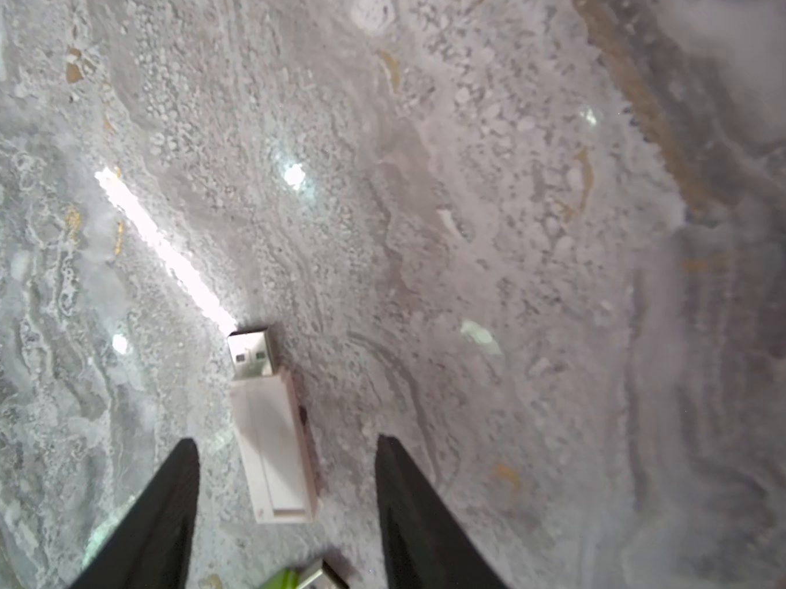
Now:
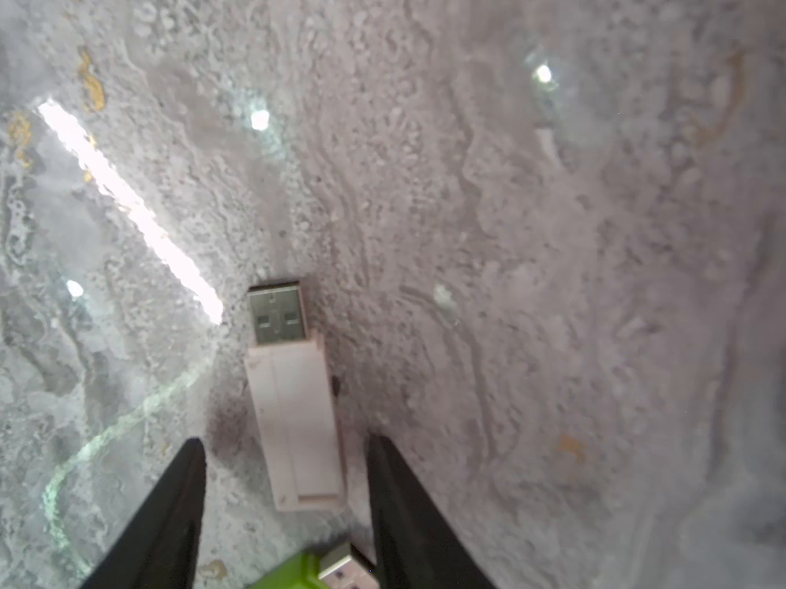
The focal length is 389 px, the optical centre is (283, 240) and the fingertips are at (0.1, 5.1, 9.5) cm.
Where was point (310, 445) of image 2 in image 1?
[280, 463]
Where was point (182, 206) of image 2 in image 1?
[182, 271]
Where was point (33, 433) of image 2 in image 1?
[71, 452]
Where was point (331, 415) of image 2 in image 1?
[296, 438]
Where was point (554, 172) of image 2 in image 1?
[456, 241]
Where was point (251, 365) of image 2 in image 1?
[231, 394]
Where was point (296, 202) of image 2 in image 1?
[265, 267]
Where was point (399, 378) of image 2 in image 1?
[354, 409]
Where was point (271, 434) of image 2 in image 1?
[249, 453]
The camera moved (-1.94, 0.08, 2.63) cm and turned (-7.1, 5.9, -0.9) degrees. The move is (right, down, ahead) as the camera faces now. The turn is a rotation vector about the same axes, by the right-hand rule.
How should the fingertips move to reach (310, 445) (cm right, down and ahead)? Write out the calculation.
Match in image 1: (280, 463)
Lens distortion: small
Without the rotation = (280, 463) rotated by (7.1, -5.9, 0.9) degrees = (238, 404)
Shift in x = 238 - 310 = -72 px
Pixels from centre = 238 - 283 = -45 px
Depth = (focal length * move right - pixels from centre * move ahead) / shift = (389 * (-1.94) - (-45) * 2.63) / (-72) = (-754.66 - (-118.35)) / (-72) = -636.31 / (-72) = 8.8 cm
Right of the camera ~ 0.6 cm
Down from the camera ~ 4.3 cm
From the fingertips = (right, down, depth) - fingertips = (0.6, 4.3, 8.8) - (0.1, 5.1, 9.5) = (0.5, -0.8, -0.7) cm
Between the fingers? yes
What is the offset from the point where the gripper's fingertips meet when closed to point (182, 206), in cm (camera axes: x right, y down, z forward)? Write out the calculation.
Match in image 1: (182, 271)
Lens distortion: small
Without the rotation = (182, 271) rotated by (7.1, -5.9, 0.9) degrees = (138, 221)
Shift in x = 138 - 182 = -44 px
Pixels from centre = 138 - 283 = -145 px
Depth = (focal length * move right - pixels from centre * move ahead) / shift = (389 * (-1.94) - (-145) * 2.63) / (-44) = (-754.66 - (-381.35)) / (-44) = -373.31 / (-44) = 8.5 cm
Right of the camera = (x - centre x) * depth / focal length = (182 - 283) * 8.5 / 389 = -2.2 cm
Down from the camera = (y - centre y) * depth / focal length = (206 - 240) * 8.5 / 389 = -0.7 cm
From the fingertips = (right, down, depth) - fingertips = (-2.2, -0.7, 8.5) - (0.1, 5.1, 9.5) = (-2.3, -5.8, -1.0) cm
Between the fingers? no
